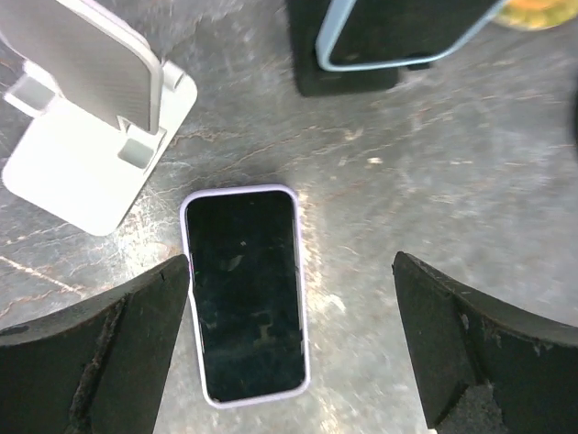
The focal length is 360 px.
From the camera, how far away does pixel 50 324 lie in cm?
8.2

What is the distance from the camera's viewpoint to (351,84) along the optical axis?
0.231 meters

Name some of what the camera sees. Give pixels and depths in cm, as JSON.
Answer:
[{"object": "lilac case", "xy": [244, 291], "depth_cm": 23.6}, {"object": "white phone stand", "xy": [83, 172], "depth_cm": 20.8}]

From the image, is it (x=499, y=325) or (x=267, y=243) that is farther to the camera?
(x=267, y=243)

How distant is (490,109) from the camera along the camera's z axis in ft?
0.854

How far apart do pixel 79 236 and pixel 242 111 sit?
0.127m

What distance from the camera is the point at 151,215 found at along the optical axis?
227 mm

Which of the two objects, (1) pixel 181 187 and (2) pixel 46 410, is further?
(1) pixel 181 187

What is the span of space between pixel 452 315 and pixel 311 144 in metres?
0.166

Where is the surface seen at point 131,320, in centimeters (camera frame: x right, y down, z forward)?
(-4.3, 2.8, 9.8)

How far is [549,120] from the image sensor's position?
272 mm

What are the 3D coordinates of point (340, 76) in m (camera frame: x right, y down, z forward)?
(0.033, -0.089, 0.228)

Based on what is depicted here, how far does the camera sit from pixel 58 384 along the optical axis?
2.68 inches

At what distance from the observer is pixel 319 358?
0.269 metres

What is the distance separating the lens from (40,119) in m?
0.199

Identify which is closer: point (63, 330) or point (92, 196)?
point (63, 330)

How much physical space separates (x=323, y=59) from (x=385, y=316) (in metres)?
0.191

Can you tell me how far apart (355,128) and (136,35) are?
6.58 inches
